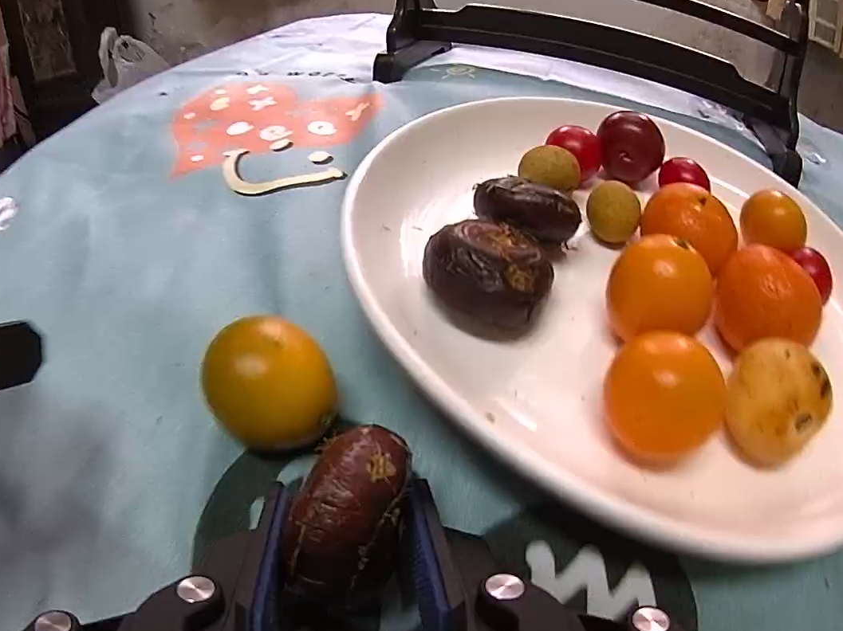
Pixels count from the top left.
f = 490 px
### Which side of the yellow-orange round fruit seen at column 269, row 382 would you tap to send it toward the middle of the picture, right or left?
left

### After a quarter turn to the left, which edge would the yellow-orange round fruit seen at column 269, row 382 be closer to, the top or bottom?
bottom

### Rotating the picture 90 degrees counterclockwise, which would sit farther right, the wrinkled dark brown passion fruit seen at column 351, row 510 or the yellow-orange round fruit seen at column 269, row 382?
the wrinkled dark brown passion fruit

